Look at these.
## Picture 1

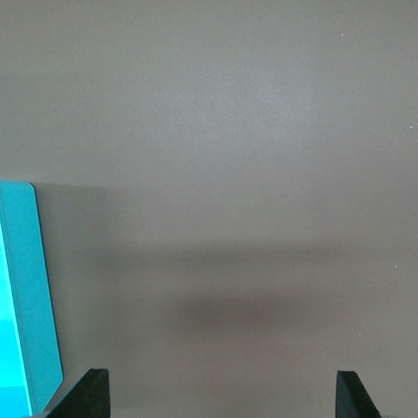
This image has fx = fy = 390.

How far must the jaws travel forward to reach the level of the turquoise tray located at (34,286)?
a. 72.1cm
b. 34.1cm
b
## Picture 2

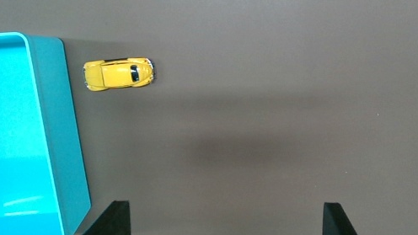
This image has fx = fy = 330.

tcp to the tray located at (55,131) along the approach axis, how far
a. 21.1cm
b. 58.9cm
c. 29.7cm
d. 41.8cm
c
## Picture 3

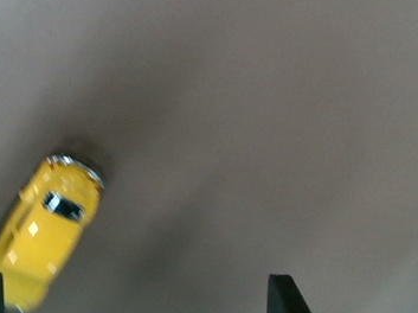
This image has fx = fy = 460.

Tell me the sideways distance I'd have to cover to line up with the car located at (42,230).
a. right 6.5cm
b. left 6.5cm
b
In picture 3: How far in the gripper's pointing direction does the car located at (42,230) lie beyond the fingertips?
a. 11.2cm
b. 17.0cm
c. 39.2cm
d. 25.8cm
a
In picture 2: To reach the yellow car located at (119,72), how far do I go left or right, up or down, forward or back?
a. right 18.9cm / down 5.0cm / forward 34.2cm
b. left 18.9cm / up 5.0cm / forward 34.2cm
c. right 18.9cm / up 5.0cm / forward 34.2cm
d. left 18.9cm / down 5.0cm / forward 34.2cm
b
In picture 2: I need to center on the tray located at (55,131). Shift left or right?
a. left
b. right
a
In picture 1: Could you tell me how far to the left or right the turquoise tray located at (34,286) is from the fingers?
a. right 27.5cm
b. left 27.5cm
b
